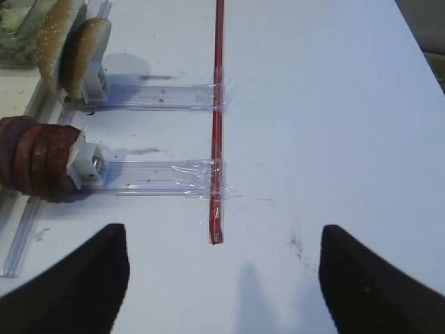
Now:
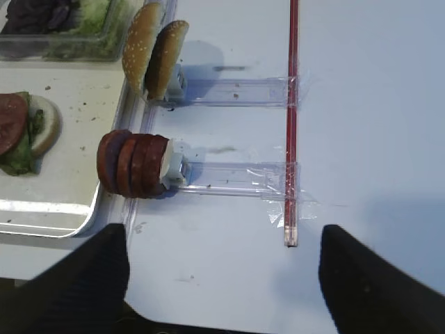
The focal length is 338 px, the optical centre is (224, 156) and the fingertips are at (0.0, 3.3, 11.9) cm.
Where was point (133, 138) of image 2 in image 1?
[38, 125]
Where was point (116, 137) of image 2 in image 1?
[18, 122]
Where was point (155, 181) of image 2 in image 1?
[61, 171]
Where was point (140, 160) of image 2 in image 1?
[44, 146]
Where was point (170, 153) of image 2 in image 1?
[81, 143]
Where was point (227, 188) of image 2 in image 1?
[148, 186]
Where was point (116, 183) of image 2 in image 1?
[13, 173]
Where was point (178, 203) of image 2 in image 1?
[90, 206]
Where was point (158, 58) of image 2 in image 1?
[74, 45]
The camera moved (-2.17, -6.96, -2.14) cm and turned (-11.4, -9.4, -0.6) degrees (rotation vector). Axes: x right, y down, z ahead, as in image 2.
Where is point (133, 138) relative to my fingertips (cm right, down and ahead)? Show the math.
Match in image 1: (38, 125)
Lens distortion: small
Corrected for the turn = (38, 125) rotated by (11.4, 9.4, 0.6) degrees = (100, 58)
Disparity in y = 58 - 138 = -80 px
Pixels from centre = 58 - 156 = -98 px
Depth = (focal length × move down - pixels from centre × move ahead) / disparity = (338 × (-6.96) - (-98) × (-2.14)) / (-80) = (-2352.48 - 209.72) / (-80) = -2562.2 / (-80) = 32.0 cm
Right of the camera = (x - centre x) × depth / focal length = (133 - 224) × 32.0 / 338 = -8.6 cm
Down from the camera = (y - centre y) × depth / focal length = (138 - 156) × 32.0 / 338 = -1.7 cm
From the fingertips = (right, down, depth) - fingertips = (-8.6, -1.7, 32.0) - (0.0, 3.3, 11.9) = (-8.6, -5.0, 20.1) cm
Between the fingers? no
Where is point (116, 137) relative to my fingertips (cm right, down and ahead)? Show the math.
Match in image 1: (18, 122)
Lens distortion: small
Corrected for the turn = (18, 122) rotated by (11.4, 9.4, 0.6) degrees = (82, 56)
Disparity in y = 56 - 137 = -81 px
Pixels from centre = 56 - 156 = -100 px
Depth = (focal length × move down - pixels from centre × move ahead) / disparity = (338 × (-6.96) - (-100) × (-2.14)) / (-81) = (-2352.48 - 214) / (-81) = -2566.48 / (-81) = 31.7 cm
Right of the camera = (x - centre x) × depth / focal length = (116 - 224) × 31.7 / 338 = -10.1 cm
Down from the camera = (y - centre y) × depth / focal length = (137 - 156) × 31.7 / 338 = -1.8 cm
From the fingertips = (right, down, depth) - fingertips = (-10.1, -1.8, 31.7) - (0.0, 3.3, 11.9) = (-10.1, -5.1, 19.8) cm
Between the fingers? no
